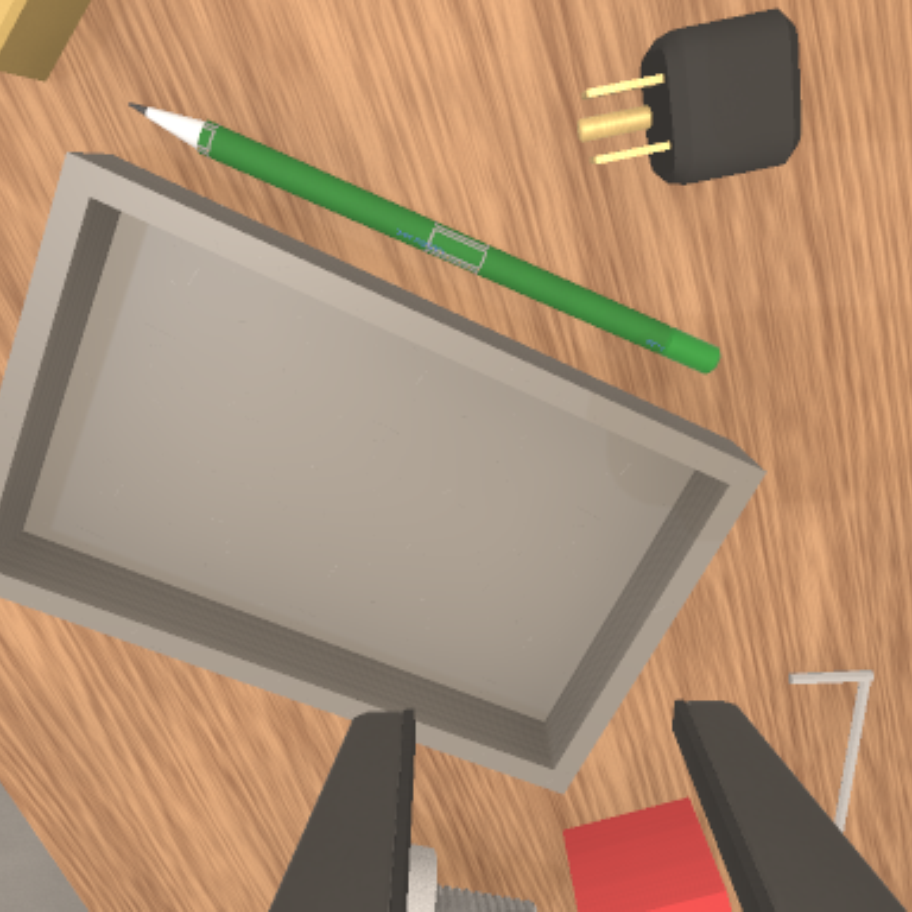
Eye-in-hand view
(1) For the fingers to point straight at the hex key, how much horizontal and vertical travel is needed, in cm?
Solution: 11.1 centimeters right; 9.9 centimeters down
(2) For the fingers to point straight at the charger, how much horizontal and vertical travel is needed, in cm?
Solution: 4.1 centimeters right; 7.2 centimeters up
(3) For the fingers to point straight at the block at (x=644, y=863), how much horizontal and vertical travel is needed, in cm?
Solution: 4.5 centimeters right; 13.2 centimeters down
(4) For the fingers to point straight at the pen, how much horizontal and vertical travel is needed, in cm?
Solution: 1.4 centimeters left; 4.5 centimeters up
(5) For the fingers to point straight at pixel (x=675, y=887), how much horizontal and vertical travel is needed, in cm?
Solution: 5.1 centimeters right; 13.0 centimeters down
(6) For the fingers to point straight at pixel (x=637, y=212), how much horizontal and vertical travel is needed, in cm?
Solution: 3.4 centimeters right; 5.0 centimeters up
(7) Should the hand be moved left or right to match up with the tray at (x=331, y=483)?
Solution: left
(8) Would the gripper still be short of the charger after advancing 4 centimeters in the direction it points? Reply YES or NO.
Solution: YES
